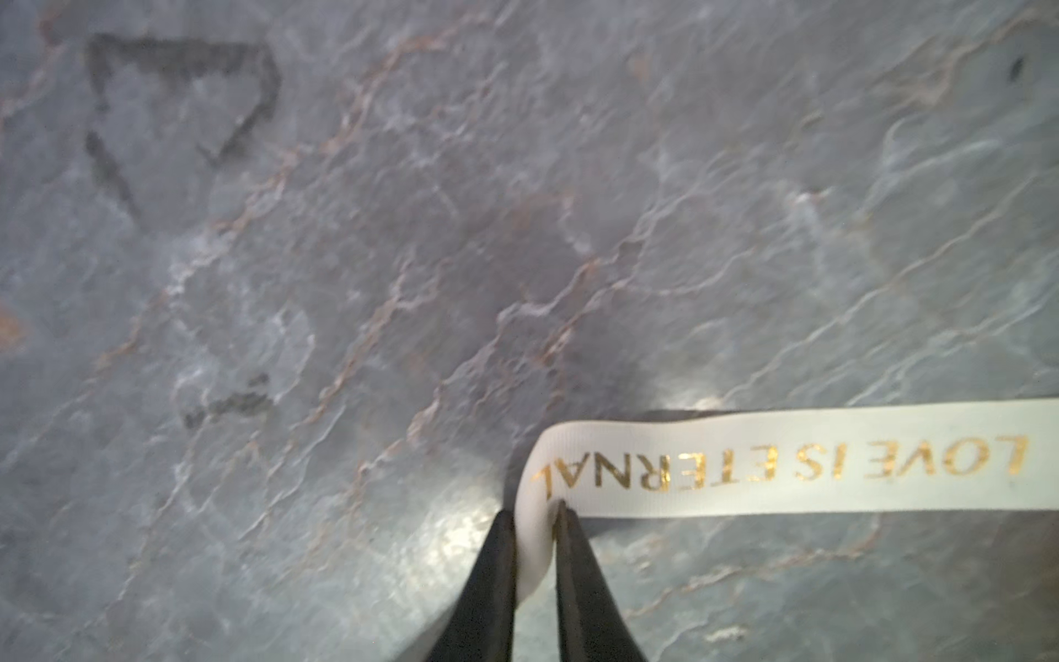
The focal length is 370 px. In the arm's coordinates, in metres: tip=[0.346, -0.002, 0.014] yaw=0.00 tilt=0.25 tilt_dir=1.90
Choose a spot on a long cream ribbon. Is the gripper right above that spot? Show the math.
Long cream ribbon: pixel (961, 456)
Spot straight below the gripper: (531, 531)
Error right in the image ≈ 0.099 m
Error up in the image ≈ 0.022 m
Image right, in the arm's axes = (cos(yaw), sin(yaw)) = (cos(0.00), sin(0.00)) = (1.000, 0.000)
Image up, in the arm's axes = (-sin(yaw), cos(yaw)) = (0.000, 1.000)
Move = error right × image right + error up × image up = 0.099 × (1.000, 0.000) + 0.022 × (0.000, 1.000) = (0.099, 0.022) m
Goal = tip + move = (0.346, -0.002) + (0.099, 0.022) = (0.445, 0.020) m
Length of the move = √(0.099² + 0.022²) = 0.101 m
Lined up (within 0.02 m)? 0.101 ≥ 0.02, so no
